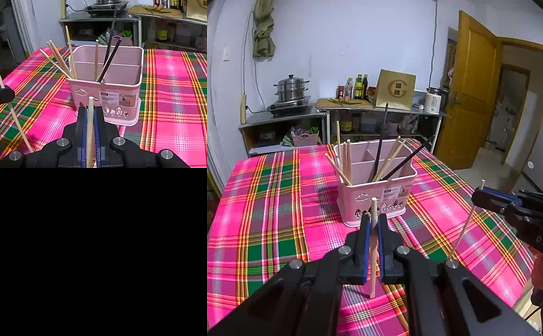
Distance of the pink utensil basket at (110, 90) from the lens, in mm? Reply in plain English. It's 282mm away.
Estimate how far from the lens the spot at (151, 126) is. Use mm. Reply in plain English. Somewhere near 315mm.
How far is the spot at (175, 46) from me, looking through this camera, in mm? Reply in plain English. The depth is 1417mm.
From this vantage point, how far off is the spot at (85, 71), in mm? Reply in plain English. About 326mm from the camera.
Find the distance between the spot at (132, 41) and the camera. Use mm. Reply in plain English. Roughly 1266mm from the viewpoint.
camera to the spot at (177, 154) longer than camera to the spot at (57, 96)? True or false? False.
